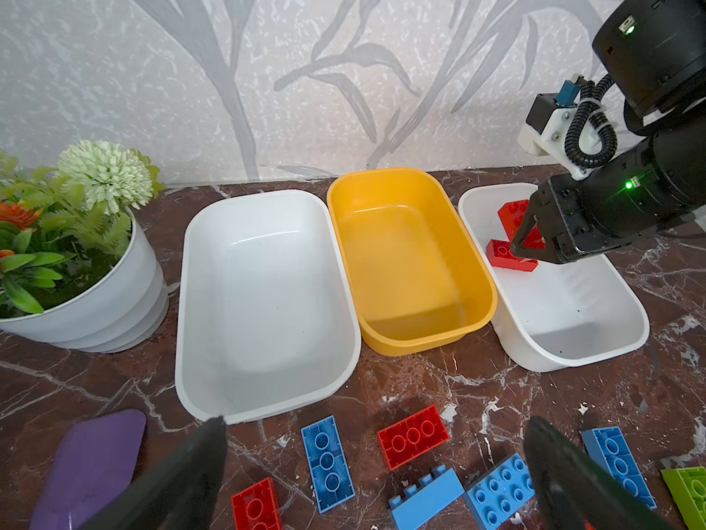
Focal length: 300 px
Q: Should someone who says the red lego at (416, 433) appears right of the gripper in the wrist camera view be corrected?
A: no
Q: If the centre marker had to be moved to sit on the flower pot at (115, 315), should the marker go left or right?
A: left
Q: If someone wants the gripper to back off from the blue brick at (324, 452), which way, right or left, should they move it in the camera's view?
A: right
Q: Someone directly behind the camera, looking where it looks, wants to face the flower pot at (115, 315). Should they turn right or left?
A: left
